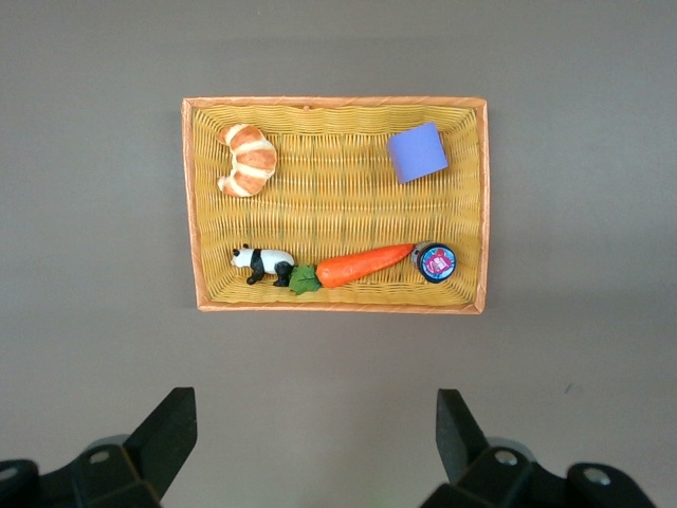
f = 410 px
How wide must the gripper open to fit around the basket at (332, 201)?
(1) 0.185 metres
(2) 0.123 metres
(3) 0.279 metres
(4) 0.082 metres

3

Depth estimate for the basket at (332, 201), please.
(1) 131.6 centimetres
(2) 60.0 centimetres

2

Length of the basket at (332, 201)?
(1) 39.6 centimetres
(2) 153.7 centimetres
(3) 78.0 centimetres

1

